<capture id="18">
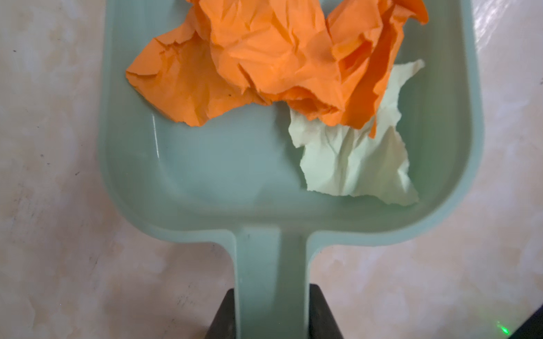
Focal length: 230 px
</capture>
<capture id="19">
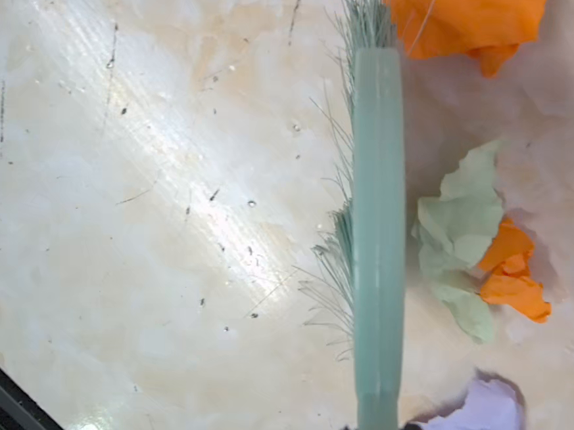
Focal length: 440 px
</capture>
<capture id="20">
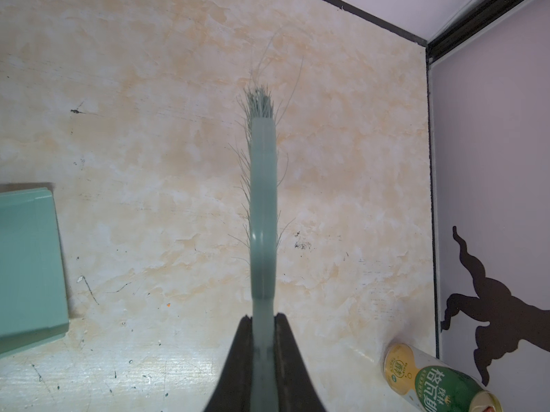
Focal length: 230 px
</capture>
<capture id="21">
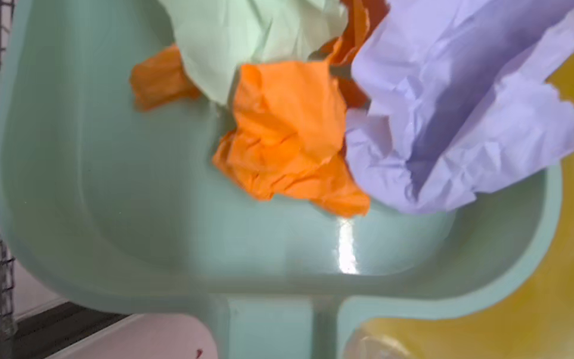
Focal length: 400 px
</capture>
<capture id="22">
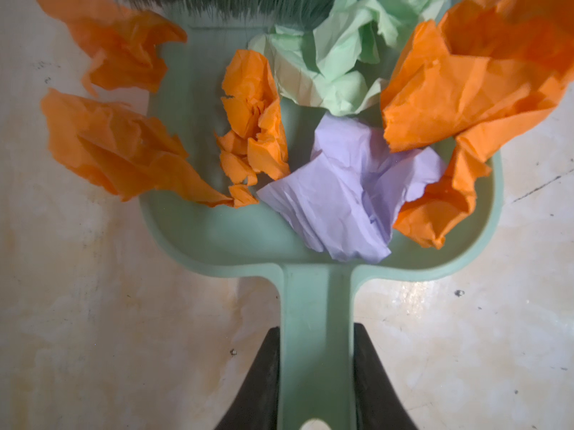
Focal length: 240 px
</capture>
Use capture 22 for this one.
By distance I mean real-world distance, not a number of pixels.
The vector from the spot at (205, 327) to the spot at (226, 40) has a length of 14cm.
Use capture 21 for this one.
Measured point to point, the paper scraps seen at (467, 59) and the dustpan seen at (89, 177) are 12cm apart.
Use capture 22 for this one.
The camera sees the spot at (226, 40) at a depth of 12cm.
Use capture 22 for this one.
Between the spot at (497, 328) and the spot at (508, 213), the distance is 6cm.
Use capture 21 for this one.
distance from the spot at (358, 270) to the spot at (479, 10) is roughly 8cm
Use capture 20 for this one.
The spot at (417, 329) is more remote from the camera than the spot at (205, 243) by 11cm.
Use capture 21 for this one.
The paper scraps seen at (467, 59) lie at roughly 13cm from the camera.
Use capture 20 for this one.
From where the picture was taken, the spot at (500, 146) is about 42cm away.
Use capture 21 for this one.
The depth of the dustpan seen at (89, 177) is 12cm.
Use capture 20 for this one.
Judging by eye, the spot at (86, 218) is 25cm from the camera.
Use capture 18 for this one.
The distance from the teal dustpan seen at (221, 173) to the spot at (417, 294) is 14cm.
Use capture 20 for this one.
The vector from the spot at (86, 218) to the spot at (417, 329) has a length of 50cm.
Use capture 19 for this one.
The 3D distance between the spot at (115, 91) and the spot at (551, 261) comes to 21cm.
